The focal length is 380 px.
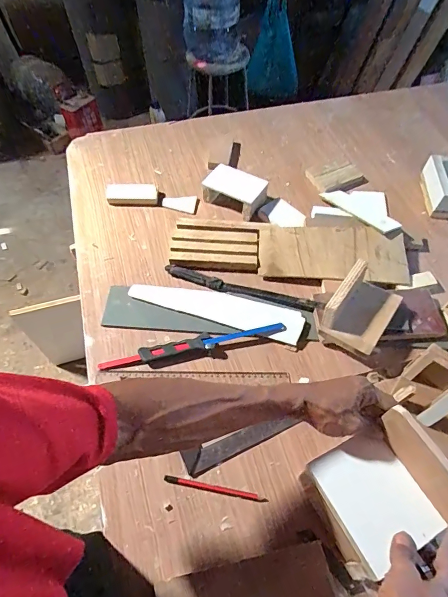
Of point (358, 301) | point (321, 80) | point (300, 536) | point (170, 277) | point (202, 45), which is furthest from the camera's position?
point (321, 80)

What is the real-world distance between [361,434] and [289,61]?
241.7 cm

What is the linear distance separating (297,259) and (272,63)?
1983 millimetres

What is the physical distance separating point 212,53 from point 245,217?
1.377 m

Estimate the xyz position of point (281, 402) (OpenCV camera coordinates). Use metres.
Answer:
(0.063, 0.115, 0.413)

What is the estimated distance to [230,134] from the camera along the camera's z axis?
0.969 metres

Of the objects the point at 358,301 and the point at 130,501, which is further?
the point at 358,301

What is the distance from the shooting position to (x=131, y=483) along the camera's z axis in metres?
0.509

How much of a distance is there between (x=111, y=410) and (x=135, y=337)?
0.316 meters

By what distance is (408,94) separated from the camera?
1075 mm

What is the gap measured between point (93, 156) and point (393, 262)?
73.0cm

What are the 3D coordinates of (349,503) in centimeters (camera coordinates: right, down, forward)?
(14.2, 23.3, 42.0)

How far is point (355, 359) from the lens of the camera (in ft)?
2.040

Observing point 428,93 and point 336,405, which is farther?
point 428,93

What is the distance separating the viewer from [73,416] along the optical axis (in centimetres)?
29.1

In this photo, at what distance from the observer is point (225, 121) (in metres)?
1.001

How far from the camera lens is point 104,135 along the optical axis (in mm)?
988

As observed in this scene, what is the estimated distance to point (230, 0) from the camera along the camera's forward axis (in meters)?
1.573

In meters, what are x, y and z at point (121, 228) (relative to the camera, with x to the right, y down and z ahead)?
(-0.210, -0.142, 0.785)

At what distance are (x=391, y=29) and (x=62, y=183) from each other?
1.841 metres

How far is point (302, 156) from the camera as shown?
90.2cm

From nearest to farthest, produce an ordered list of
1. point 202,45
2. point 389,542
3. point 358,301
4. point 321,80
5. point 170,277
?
point 389,542
point 358,301
point 170,277
point 202,45
point 321,80
